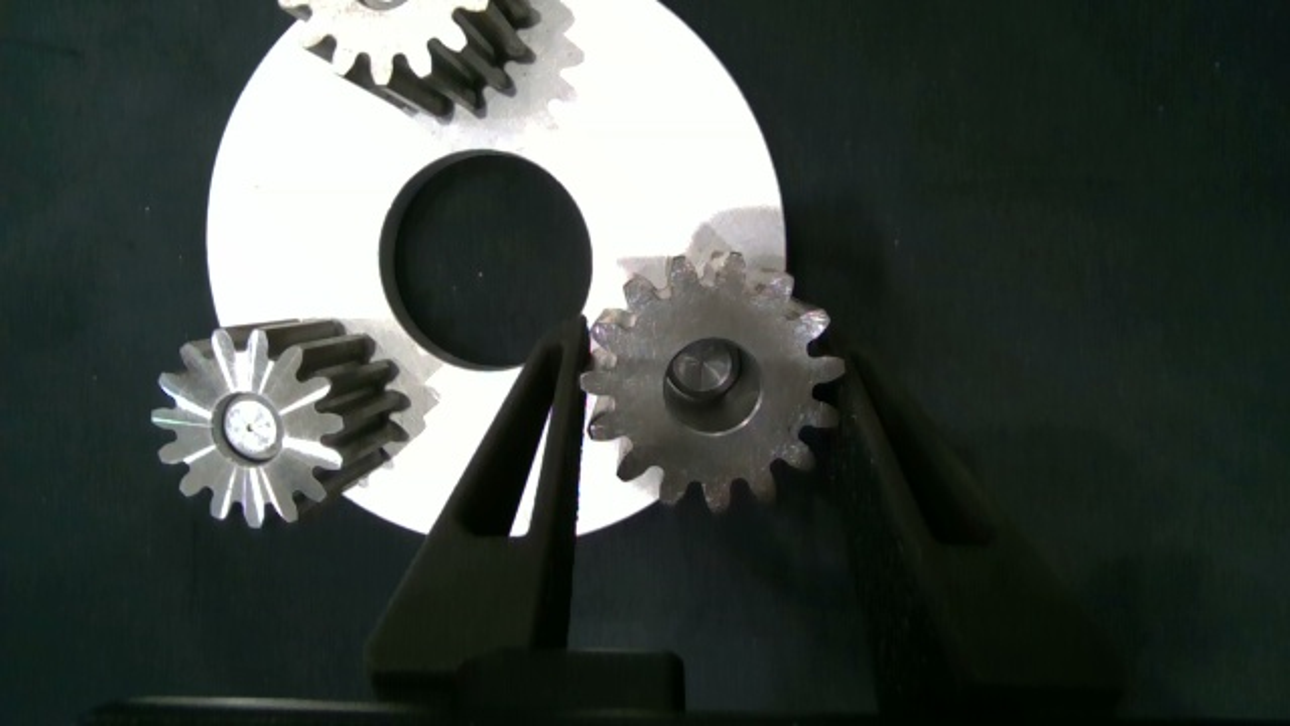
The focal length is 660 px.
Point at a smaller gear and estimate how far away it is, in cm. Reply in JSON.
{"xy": [279, 424], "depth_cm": 12.9}
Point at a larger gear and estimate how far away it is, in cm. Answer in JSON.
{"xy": [706, 376], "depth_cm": 12.1}
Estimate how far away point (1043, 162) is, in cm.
14.6
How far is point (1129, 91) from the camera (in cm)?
14.3
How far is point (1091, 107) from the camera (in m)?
0.14
